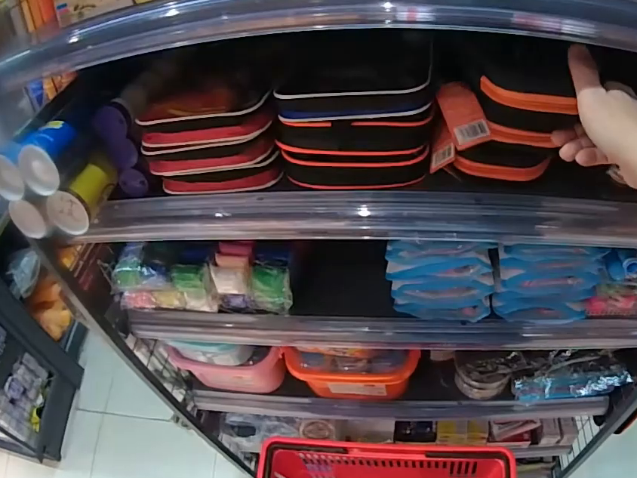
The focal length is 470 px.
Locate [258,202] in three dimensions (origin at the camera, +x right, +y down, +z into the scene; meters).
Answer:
(-0.074, -0.044, 0.569)

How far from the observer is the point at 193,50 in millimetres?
649

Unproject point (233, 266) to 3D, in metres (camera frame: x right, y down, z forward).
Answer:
(-0.126, 0.038, 0.672)

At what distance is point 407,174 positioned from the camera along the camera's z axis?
1.671 ft

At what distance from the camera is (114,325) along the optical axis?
805 millimetres

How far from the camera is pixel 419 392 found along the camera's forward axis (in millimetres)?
898

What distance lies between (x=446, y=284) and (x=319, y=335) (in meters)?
0.240

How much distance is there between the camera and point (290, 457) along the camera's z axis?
0.816 m

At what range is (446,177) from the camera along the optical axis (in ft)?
1.653

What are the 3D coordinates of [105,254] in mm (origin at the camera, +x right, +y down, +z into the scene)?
(-376, 16, 747)

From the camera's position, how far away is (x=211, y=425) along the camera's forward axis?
3.566 feet

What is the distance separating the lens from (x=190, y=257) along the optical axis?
0.684 m

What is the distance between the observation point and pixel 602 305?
1.927 ft
